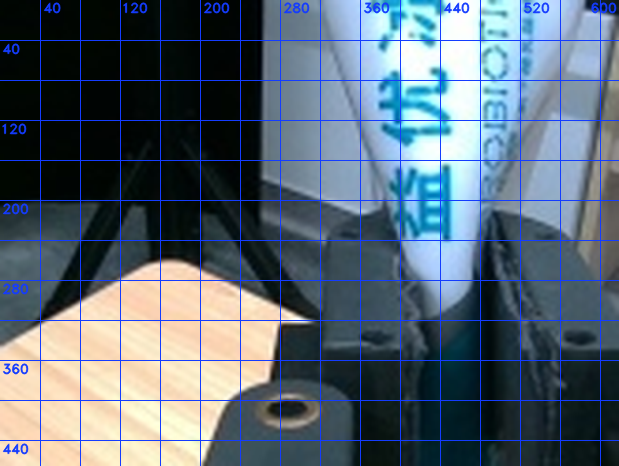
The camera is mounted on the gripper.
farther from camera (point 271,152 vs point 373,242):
point 271,152
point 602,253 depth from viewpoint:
1.54 m
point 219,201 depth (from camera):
1.52 m
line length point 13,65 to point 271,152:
0.58 m
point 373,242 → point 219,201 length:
1.44 m
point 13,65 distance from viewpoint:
1.57 m
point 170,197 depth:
1.56 m
